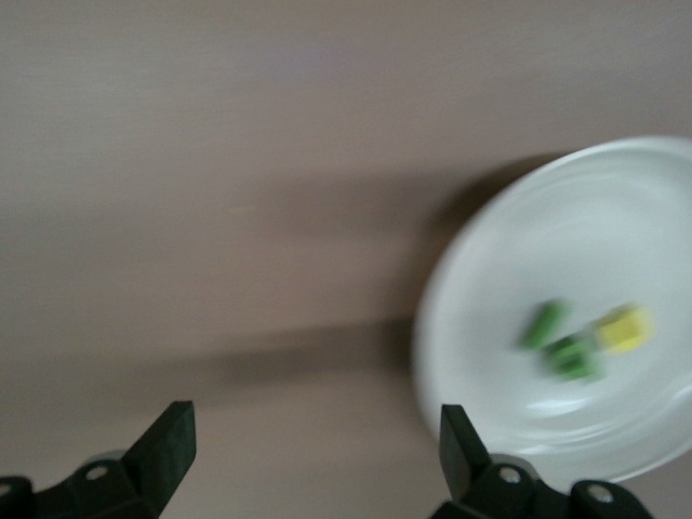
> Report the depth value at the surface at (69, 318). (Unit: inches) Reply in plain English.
Close to 8.5 inches.
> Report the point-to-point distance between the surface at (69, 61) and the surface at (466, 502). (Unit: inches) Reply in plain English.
About 9.0 inches apart.
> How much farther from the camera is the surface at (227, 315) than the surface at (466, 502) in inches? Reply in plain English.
About 5.1 inches.
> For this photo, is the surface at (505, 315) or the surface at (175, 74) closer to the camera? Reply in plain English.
The surface at (175, 74) is the nearer one.
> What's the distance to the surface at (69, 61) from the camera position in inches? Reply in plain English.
The depth is 7.3 inches.
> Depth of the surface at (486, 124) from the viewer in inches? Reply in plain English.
Roughly 8.2 inches.
